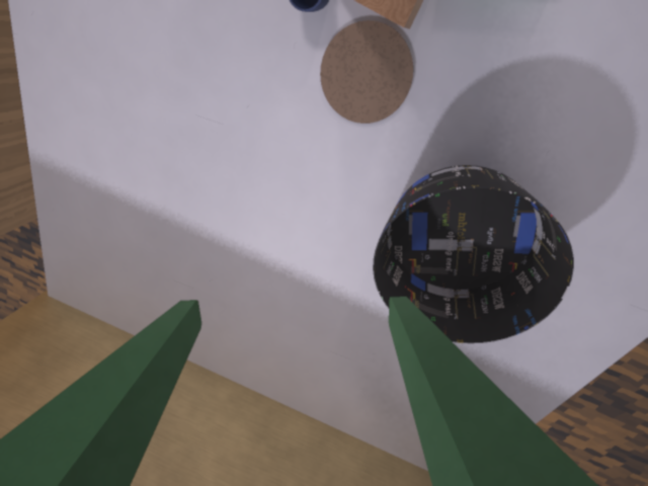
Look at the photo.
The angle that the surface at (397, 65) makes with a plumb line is 90°.
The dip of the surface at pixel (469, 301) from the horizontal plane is 83°.
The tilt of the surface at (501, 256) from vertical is 90°.
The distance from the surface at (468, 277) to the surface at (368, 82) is 0.25 m.
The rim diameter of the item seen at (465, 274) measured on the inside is 0.17 m.
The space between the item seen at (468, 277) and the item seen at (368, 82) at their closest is 0.07 m.
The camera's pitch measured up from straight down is 33°.
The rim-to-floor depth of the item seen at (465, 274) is 0.08 m.
